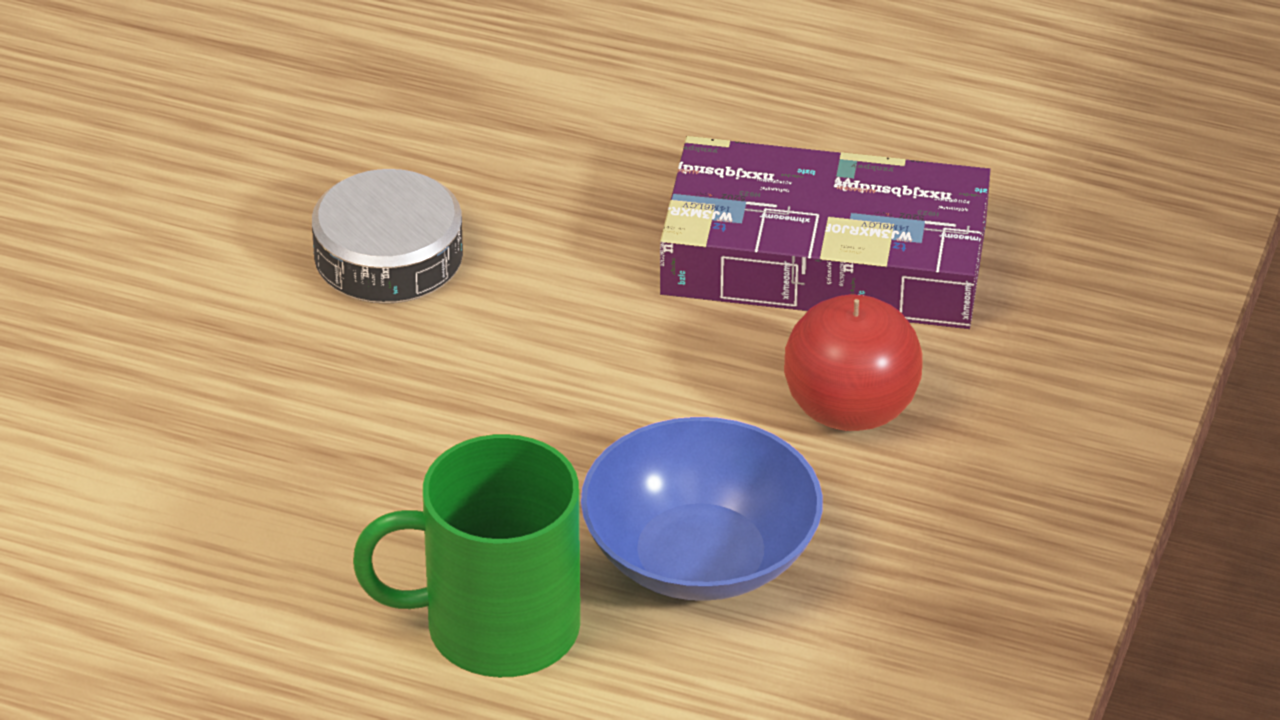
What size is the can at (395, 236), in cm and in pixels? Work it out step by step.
True span ~ 8.4 cm
Opposite edges: (312, 236), (461, 236)
Apparent span = 461 - 312 = 149 px
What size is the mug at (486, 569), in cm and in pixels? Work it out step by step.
True span ~ 11.1 cm
Opposite edges: (429, 626), (578, 481)
Apparent span = sqrt((578 - 429)**2 + (626 - 481)**2) = 208 px
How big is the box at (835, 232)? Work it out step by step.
True span ~ 17.7 cm
Opposite edges: (667, 214), (981, 249)
Apparent span = sqrt((981 - 667)**2 + (249 - 214)**2) = 316 px
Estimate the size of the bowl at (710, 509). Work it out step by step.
True span ~ 12.4 cm
Opposite edges: (582, 509), (821, 509)
Apparent span = 821 - 582 = 239 px
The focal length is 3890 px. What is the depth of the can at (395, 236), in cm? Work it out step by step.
Depth = focal length * true span / apparent span = 3890 * 8.4 / 149 = 219.3 cm
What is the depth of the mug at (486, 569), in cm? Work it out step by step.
Depth = focal length * true span / apparent span = 3890 * 11.1 / 208 = 207.6 cm
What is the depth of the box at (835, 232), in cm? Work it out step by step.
Depth = focal length * true span / apparent span = 3890 * 17.7 / 316 = 217.9 cm
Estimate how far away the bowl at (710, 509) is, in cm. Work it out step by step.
Depth = focal length * true span / apparent span = 3890 * 12.4 / 239 = 201.8 cm
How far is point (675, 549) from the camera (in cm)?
204.6
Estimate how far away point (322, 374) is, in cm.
215.2
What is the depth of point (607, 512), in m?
2.04
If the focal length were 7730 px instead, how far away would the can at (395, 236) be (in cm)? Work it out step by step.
Depth = focal length * true span / apparent span = 7730 * 8.4 / 149 = 435.8 cm
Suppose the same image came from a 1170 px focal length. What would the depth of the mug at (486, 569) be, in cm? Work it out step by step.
Depth = focal length * true span / apparent span = 1170 * 11.1 / 208 = 62.4 cm
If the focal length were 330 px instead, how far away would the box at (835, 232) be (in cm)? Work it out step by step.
Depth = focal length * true span / apparent span = 330 * 17.7 / 316 = 18.5 cm
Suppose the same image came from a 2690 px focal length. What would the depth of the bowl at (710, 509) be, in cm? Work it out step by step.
Depth = focal length * true span / apparent span = 2690 * 12.4 / 239 = 139.6 cm
